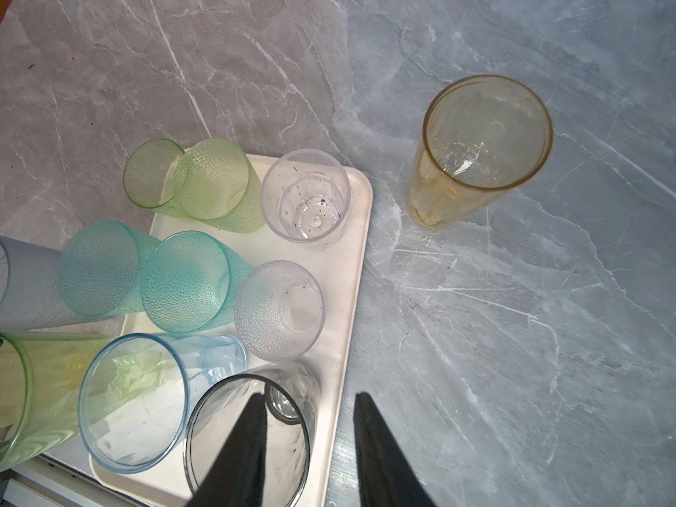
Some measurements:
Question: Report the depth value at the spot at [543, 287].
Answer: Estimated at 320 millimetres.

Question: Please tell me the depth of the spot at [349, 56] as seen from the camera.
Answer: Depth: 382 millimetres.

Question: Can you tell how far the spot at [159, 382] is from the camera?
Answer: Close to 212 millimetres.

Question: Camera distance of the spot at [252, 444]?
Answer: Maybe 71 millimetres.

